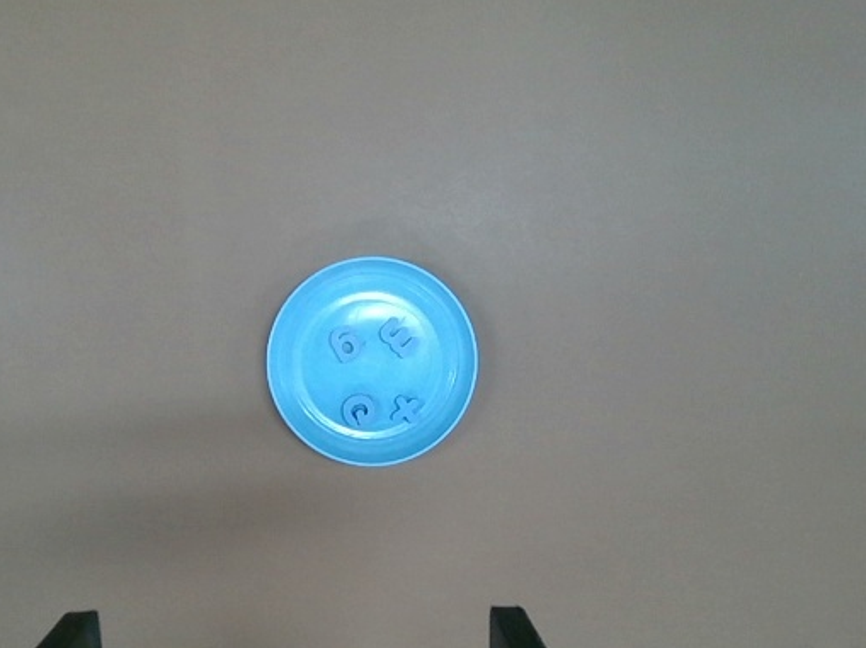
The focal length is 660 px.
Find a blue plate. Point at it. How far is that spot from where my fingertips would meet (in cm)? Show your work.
Where the fingertips would meet: pixel (295, 619), depth: about 16.4 cm
Blue plate: pixel (303, 412), depth: about 63.6 cm
Ahead = object depth - fingertip depth = 63.6 - 16.4 = 47.2 cm
Right of the fingertips: about -2.3 cm
Down from the fingertips: about -2.9 cm
Total distance = sqrt(ahead^2 + right^2 + down^2) = sqrt(47.2^2 + (-2.3)^2 + (-2.9)^2) = 47.3 cm
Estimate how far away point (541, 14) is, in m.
0.598
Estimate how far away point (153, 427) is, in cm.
65.2
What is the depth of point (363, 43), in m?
0.604
